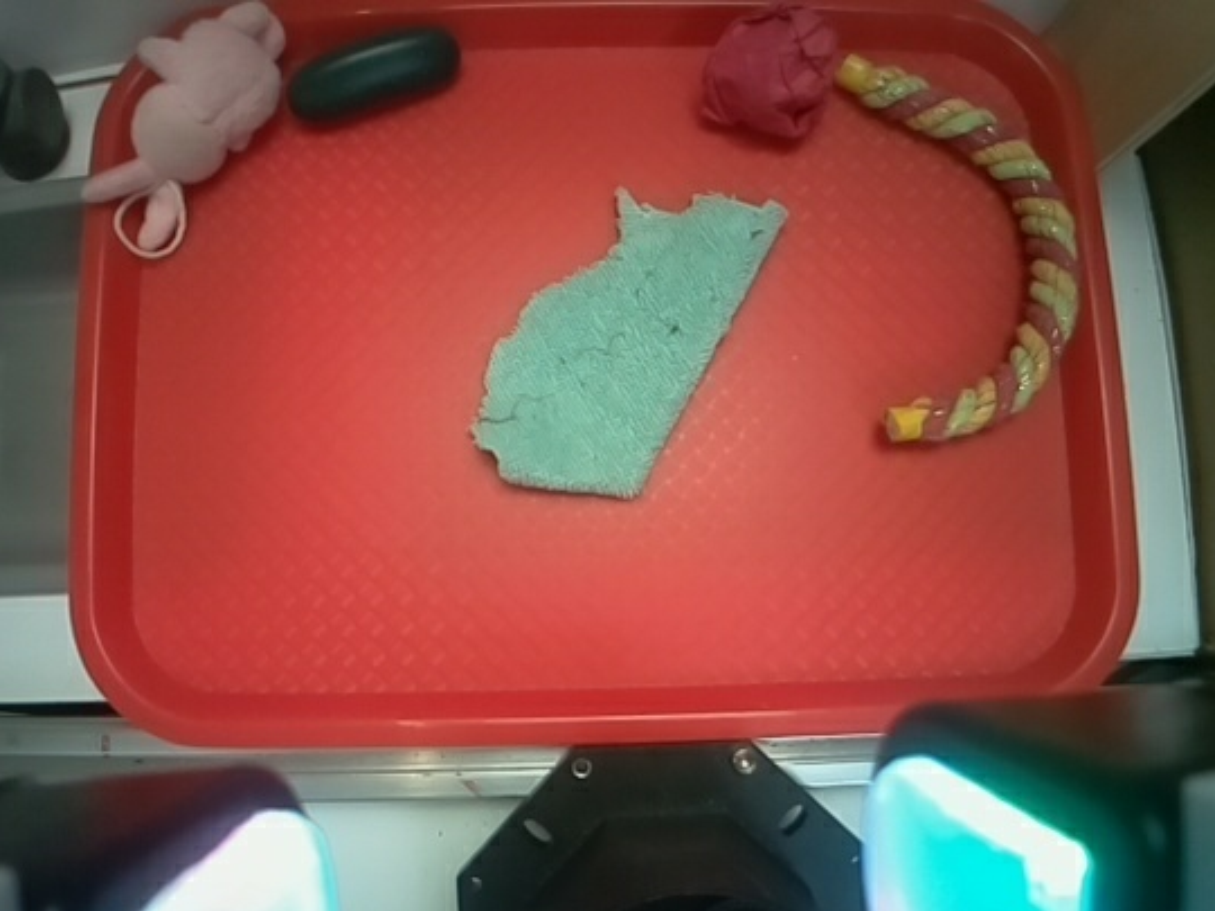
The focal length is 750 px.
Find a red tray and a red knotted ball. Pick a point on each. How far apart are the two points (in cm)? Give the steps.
Red tray: pixel (601, 653), depth ≈ 28.6 cm
Red knotted ball: pixel (766, 73), depth ≈ 27.3 cm
Gap in the image plane ≈ 23.0 cm
Depth gap = 28.6 − 27.3 = 1.3 cm
Distance = √(gap in the image plane² + depth gap²) = √(23.0² + 1.3²) = 23.0 cm
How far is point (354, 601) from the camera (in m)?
0.286
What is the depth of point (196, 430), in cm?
29.0
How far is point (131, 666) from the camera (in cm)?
27.6
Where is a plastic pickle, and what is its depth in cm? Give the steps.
Location: (374, 73)
Edge pixels: (288, 103), (457, 47)
Size in pixels = √((457 − 288)² + (103 − 47)²) = 178 px
Actual size ≈ 7.2 cm
Depth = focal length × actual size ÷ size in pixels = 750 × 7.2 ÷ 178 = 30.3 cm
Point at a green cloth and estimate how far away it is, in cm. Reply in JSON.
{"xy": [619, 361], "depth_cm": 29.0}
